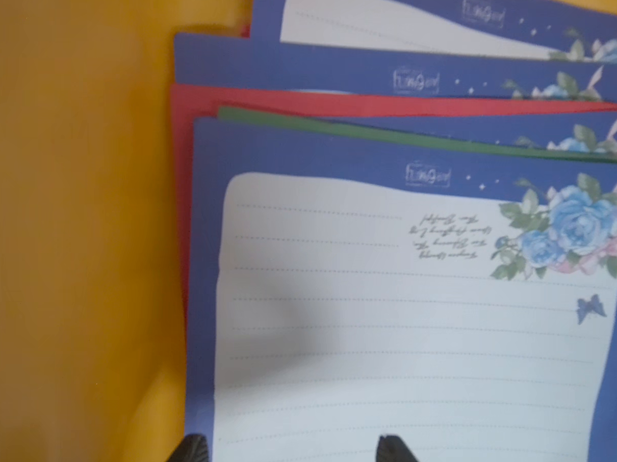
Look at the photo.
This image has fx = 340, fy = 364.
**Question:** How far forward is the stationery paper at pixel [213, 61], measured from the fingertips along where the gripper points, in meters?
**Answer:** Roughly 0.057 m.

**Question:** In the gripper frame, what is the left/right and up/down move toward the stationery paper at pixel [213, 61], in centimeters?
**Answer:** Left: 2.3 cm, up: 9.0 cm.

